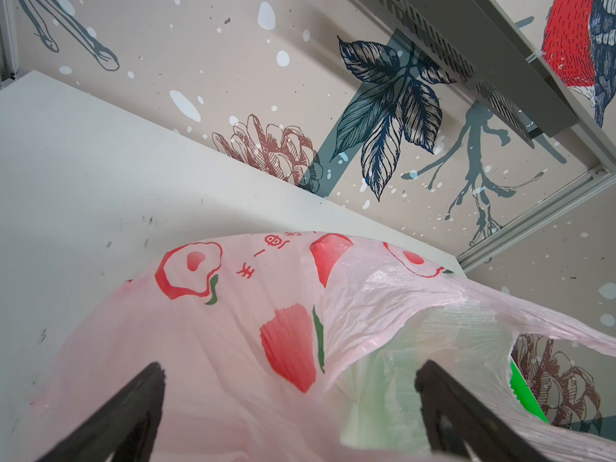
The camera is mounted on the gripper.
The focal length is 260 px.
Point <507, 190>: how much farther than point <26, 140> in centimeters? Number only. 42.5
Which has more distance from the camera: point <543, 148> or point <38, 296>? point <543, 148>
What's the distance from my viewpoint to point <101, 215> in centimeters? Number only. 31.7
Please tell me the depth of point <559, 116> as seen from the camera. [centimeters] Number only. 40.2
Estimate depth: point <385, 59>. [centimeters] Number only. 47.8
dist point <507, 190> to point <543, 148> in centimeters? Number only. 12.0
